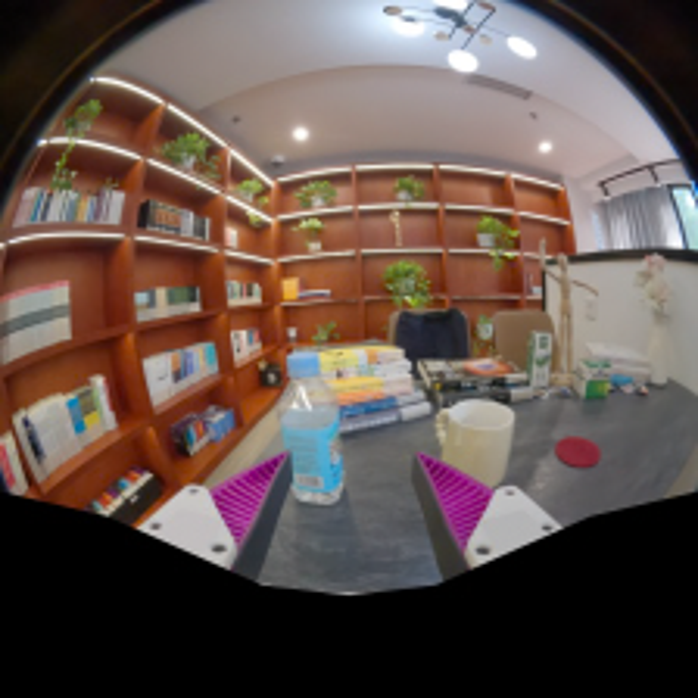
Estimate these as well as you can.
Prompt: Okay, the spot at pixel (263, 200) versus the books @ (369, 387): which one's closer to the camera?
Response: the books @ (369, 387)

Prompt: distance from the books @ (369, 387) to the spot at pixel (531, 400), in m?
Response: 0.354 metres

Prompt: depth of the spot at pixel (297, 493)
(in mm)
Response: 261 millimetres

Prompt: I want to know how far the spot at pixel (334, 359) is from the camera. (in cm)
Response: 51.3 centimetres

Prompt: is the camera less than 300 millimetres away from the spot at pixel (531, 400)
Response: no

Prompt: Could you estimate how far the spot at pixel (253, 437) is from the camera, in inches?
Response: 76.6 inches

